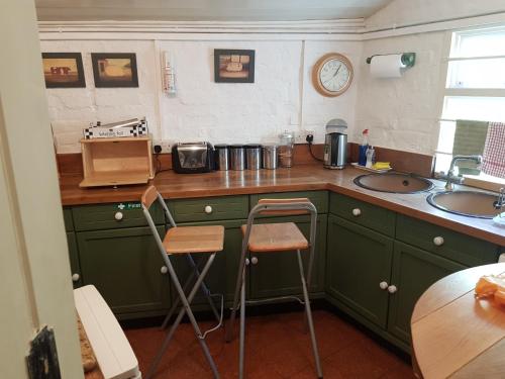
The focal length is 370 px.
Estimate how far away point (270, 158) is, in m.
2.631
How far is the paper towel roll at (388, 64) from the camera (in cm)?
241.4
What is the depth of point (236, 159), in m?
2.600
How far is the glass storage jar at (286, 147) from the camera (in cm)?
268.9
